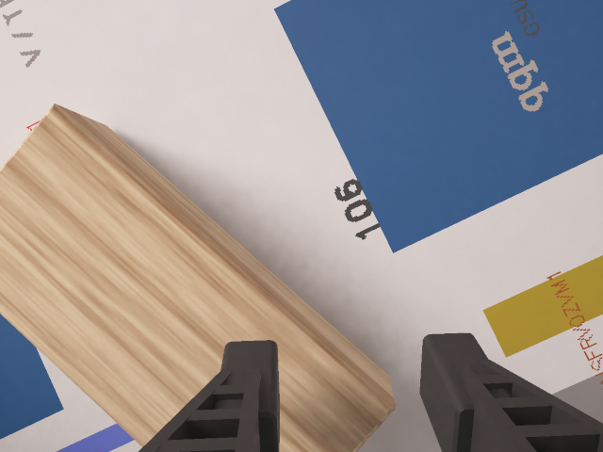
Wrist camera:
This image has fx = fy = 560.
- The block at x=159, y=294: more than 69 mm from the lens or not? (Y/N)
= Y
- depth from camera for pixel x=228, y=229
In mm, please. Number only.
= 129
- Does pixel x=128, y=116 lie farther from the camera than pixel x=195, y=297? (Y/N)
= Y
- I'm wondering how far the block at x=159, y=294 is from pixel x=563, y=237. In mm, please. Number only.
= 86
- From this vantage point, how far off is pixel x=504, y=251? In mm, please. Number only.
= 123
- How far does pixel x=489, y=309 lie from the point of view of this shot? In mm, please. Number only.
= 123
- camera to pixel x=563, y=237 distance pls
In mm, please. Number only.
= 122
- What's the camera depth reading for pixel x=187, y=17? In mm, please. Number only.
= 130
